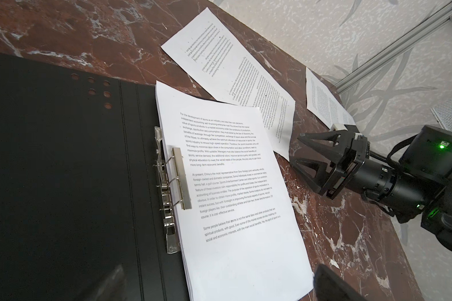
Which side of the open folder located at (x=34, y=173) do I nudge, left or right, so it ends up farther from the middle of the image?

right

If the robot grabbed the open folder located at (x=34, y=173) when it meant to grab the clip bar located at (x=181, y=177), did it err to the left or right?

left

